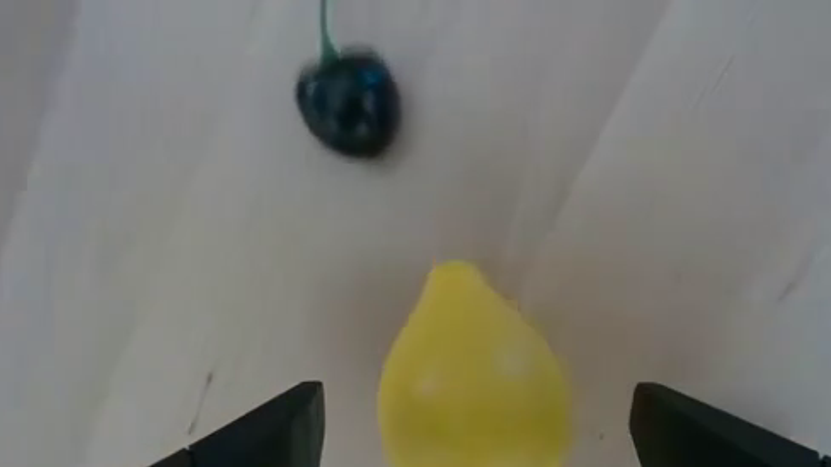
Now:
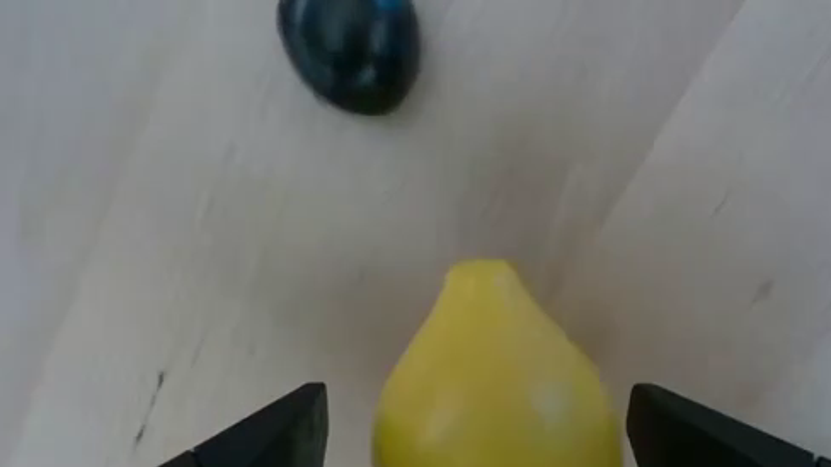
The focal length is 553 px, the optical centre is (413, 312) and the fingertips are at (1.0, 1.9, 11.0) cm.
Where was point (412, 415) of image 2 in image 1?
[402, 385]
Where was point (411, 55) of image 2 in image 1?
[394, 113]
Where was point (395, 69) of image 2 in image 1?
[383, 123]
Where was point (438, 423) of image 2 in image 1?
[422, 388]
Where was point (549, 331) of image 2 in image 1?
[507, 314]
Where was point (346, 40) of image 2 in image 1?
[345, 106]
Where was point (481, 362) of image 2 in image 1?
[453, 336]
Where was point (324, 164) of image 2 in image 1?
[333, 199]
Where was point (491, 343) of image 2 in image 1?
[460, 321]
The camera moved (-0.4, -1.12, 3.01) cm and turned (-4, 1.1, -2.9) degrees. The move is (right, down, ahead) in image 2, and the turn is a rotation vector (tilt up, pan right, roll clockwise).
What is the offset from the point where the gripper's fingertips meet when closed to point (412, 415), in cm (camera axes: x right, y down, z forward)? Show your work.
Same point in image 1: (402, 385)
Lens distortion: small
Corrected for the turn = (402, 385) rotated by (4, -1.1, 2.9) degrees = (389, 345)
Parallax in y = 345 − 415 = -70 px
Pixels from centre = 345 − 312 = 33 px
Depth = (focal length × move down − pixels from centre × move ahead) / parallax = (553 × (-1.12) − 33 × 3.01) / (-70) = (-619.36 − 99.33) / (-70) = -718.69 / (-70) = 10.3 cm
Right of the camera = (x − centre x) × depth / focal length = (412 − 413) × 10.3 / 553 = 0.0 cm
Down from the camera = (y − centre y) × depth / focal length = (415 − 312) × 10.3 / 553 = 1.9 cm
From the fingertips = (right, down, depth) − fingertips = (0.0, 1.9, 10.3) − (1.0, 1.9, 11.0) = (-1.0, 0.0, -0.7) cm
If I closed now, would that point be between the fingertips? yes
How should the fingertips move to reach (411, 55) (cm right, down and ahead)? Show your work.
Same point in image 1: (394, 113)
Lens distortion: small
Corrected for the turn = (394, 113) rotated by (4, -1.1, 2.9) degrees = (394, 67)
Parallax in x = 394 − 411 = -17 px
Pixels from centre = 394 − 413 = -19 px
Depth = (focal length × move right − pixels from centre × move ahead) / parallax = (553 × (-0.4) − (-19) × 3.01) / (-17) = (-221.2 − (-57.19)) / (-17) = -164.01 / (-17) = 9.6 cm
Right of the camera = (x − centre x) × depth / focal length = (411 − 413) × 9.6 / 553 = 0.0 cm
Down from the camera = (y − centre y) × depth / focal length = (55 − 312) × 9.6 / 553 = -4.5 cm
From the fingertips = (right, down, depth) − fingertips = (0.0, -4.5, 9.6) − (1.0, 1.9, 11.0) = (-1.0, -6.4, -1.4) cm
If I closed now, would that point be between the fingertips? no
